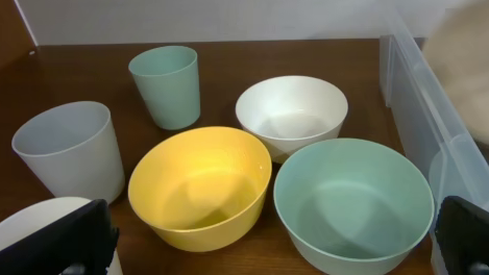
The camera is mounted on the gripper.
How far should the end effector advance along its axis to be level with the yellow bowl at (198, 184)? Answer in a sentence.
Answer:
The fingertips would draw even with the yellow bowl at (198, 184) after a forward move of 172 mm.
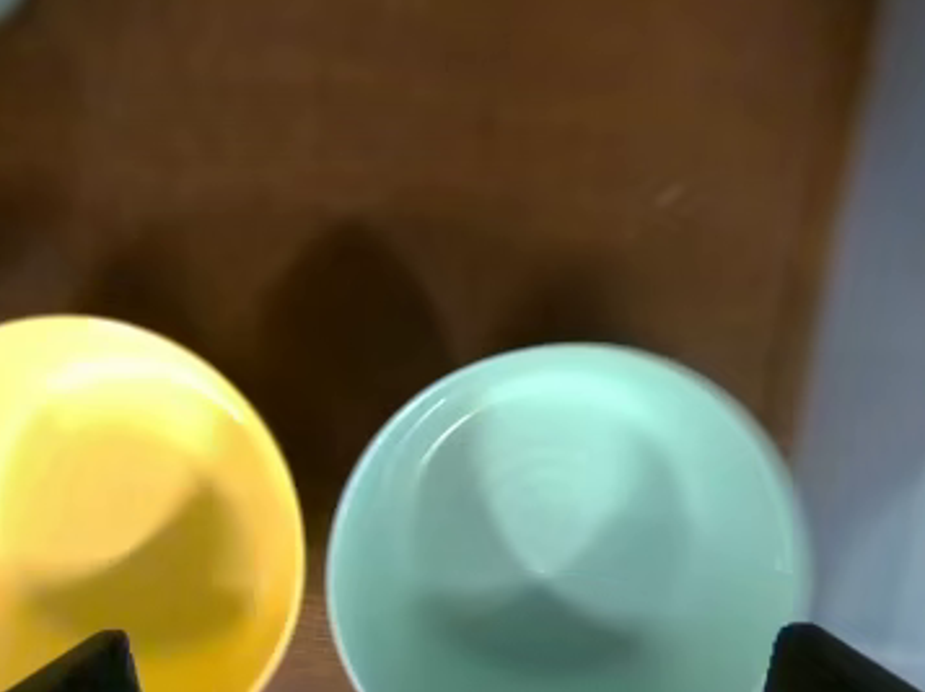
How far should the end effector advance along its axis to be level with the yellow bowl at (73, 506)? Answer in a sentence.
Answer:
The fingertips would draw even with the yellow bowl at (73, 506) after a forward move of 142 mm.
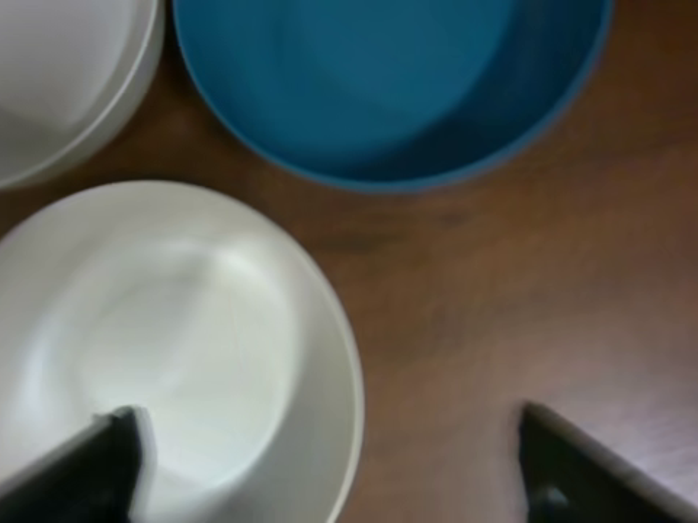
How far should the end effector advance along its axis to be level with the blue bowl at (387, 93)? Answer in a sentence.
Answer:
The fingertips would draw even with the blue bowl at (387, 93) after a forward move of 205 mm.
